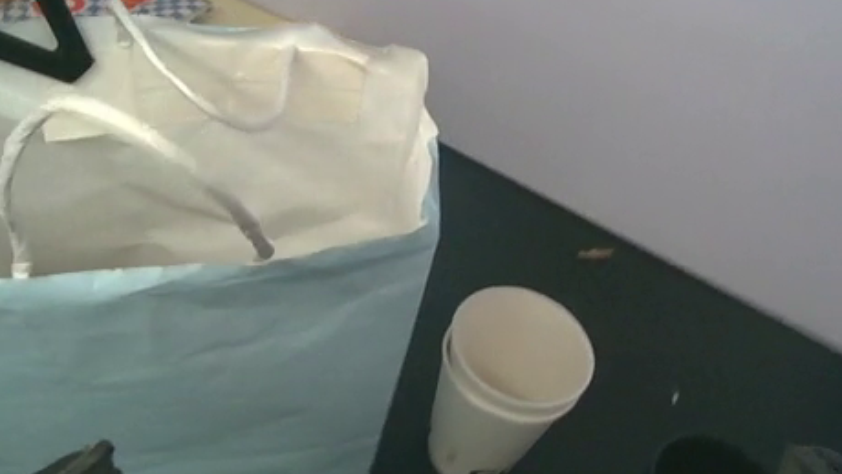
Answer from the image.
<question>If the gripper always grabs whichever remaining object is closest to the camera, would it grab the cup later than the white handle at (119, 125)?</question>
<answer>yes</answer>
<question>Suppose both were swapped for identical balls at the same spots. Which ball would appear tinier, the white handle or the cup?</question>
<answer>the cup</answer>
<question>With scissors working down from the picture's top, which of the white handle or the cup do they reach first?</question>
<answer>the white handle</answer>
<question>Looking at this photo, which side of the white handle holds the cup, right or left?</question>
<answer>right</answer>
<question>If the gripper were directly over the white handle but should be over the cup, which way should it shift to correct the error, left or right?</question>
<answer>right</answer>
